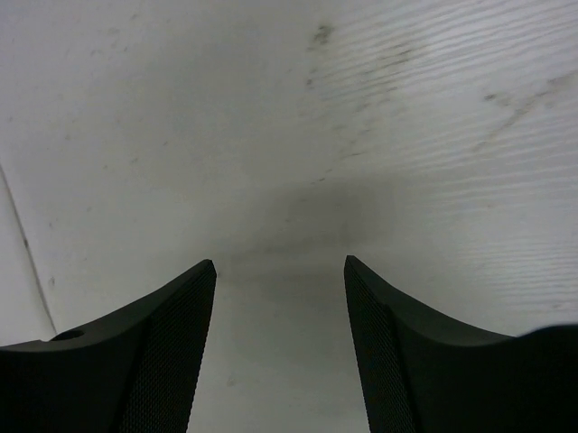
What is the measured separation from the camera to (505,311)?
0.479 ft

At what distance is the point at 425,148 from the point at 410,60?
3.4 centimetres

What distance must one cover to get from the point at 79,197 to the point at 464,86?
190 millimetres

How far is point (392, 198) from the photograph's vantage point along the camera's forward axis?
0.15m

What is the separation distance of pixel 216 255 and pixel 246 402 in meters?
0.08

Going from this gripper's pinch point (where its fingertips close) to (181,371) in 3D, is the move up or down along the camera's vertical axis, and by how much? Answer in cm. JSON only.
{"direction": "down", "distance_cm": 2.5}

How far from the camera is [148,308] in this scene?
0.09 metres

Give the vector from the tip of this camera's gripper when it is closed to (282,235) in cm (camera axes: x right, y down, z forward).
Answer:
(0.1, -1.2, 1.4)

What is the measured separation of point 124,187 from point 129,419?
0.430 feet

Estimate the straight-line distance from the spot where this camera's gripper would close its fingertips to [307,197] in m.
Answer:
0.03

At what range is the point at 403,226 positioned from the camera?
149 millimetres

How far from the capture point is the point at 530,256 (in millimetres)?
139

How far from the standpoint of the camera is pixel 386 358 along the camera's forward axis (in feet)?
0.28

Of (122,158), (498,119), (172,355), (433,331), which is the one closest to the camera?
(433,331)

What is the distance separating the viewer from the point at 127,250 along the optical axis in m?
0.19

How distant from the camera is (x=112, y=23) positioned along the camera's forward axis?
16.1cm

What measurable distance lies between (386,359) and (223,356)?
12.3cm

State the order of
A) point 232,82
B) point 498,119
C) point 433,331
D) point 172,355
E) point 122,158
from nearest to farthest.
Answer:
point 433,331 < point 172,355 < point 498,119 < point 232,82 < point 122,158

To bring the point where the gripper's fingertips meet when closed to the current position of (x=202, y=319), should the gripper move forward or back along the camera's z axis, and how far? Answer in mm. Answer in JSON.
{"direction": "back", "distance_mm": 20}

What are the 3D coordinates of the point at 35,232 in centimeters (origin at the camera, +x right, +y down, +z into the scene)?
(-14.6, 0.7, 20.1)

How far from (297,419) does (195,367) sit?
0.304ft

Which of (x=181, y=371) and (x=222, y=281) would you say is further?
(x=222, y=281)

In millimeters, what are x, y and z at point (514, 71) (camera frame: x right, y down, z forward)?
(81, -54, 127)

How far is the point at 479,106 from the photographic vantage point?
13.2 cm

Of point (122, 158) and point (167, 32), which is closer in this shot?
point (167, 32)

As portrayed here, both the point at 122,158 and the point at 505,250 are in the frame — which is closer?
the point at 505,250

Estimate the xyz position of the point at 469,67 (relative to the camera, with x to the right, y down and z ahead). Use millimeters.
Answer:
(66, -56, 130)
